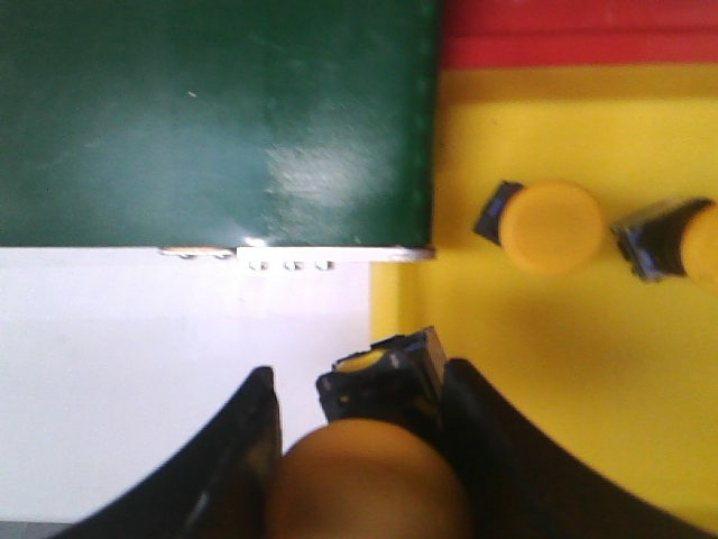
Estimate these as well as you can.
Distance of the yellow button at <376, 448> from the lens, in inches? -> 3.8in
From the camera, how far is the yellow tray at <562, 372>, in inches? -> 11.3in
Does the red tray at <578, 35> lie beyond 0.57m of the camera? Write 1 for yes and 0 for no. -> 0
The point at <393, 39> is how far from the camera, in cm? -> 21.6cm
